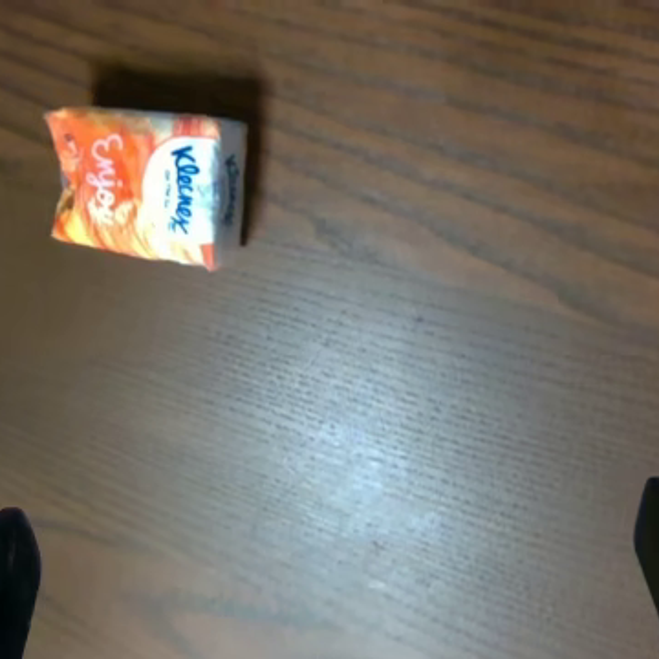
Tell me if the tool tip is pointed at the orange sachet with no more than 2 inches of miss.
no
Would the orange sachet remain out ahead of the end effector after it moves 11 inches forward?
no
